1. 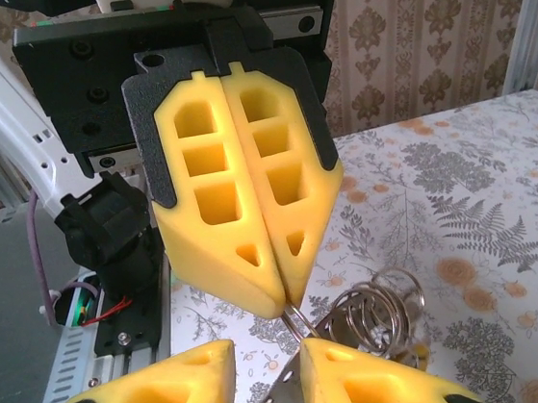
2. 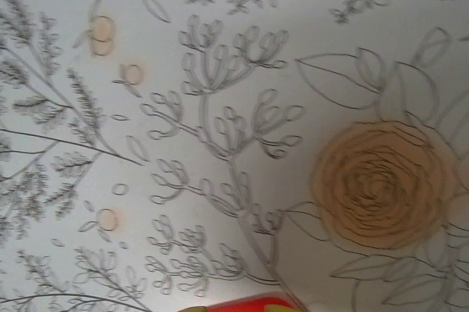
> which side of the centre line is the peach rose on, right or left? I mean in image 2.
Right
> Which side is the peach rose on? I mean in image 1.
Right
